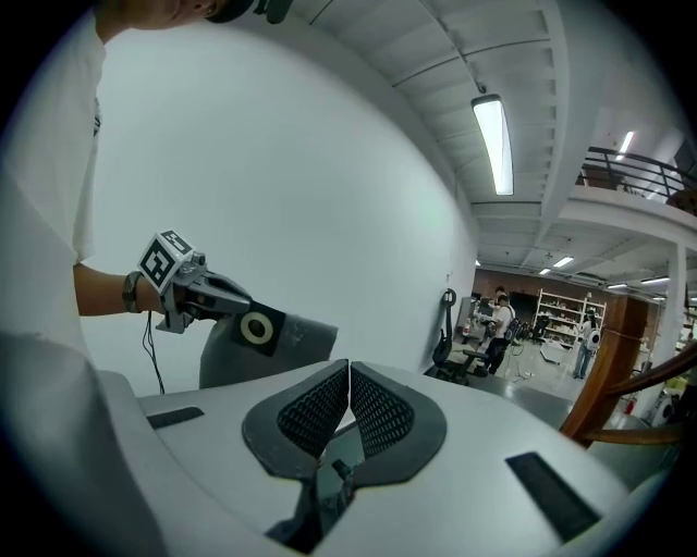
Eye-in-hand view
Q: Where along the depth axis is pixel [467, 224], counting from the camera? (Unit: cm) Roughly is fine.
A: 205 centimeters
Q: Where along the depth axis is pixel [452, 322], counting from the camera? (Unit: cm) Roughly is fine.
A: 218 centimeters
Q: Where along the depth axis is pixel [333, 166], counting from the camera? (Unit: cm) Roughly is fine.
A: 61 centimeters
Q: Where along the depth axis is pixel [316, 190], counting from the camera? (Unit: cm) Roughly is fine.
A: 58 centimeters
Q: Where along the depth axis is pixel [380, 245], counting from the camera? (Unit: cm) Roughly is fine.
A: 86 centimeters
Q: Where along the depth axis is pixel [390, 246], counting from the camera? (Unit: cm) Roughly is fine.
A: 92 centimeters
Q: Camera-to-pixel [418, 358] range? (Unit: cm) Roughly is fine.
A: 152 centimeters
